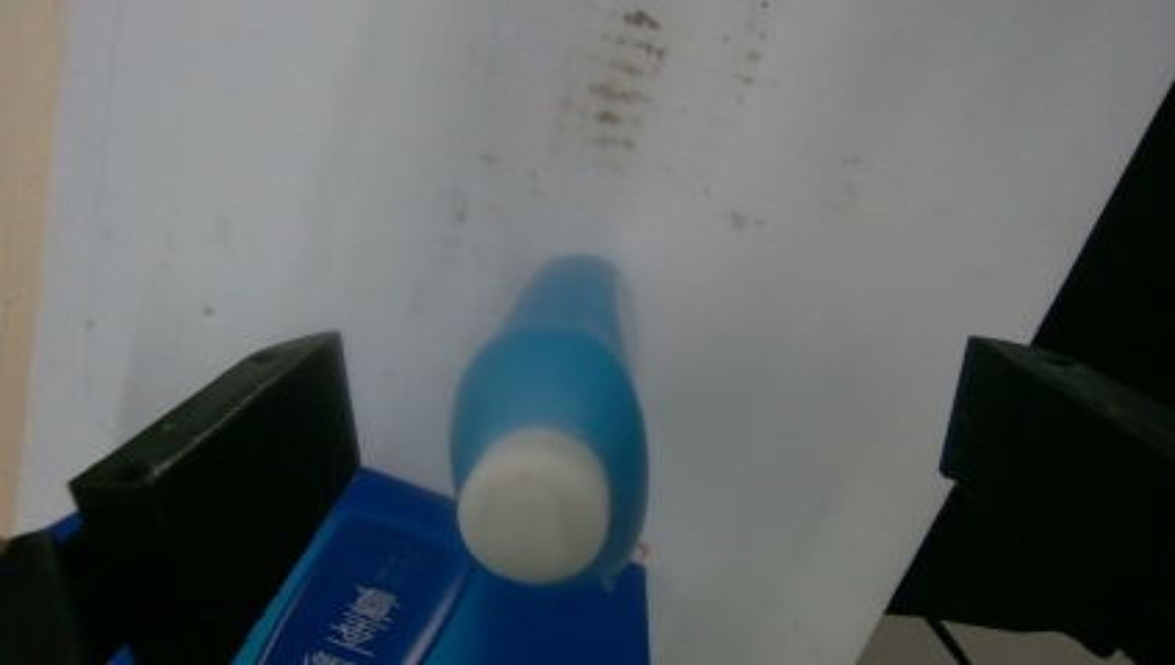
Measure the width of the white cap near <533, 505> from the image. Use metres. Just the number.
0.032

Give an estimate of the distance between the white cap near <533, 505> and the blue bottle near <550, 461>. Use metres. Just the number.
0.010

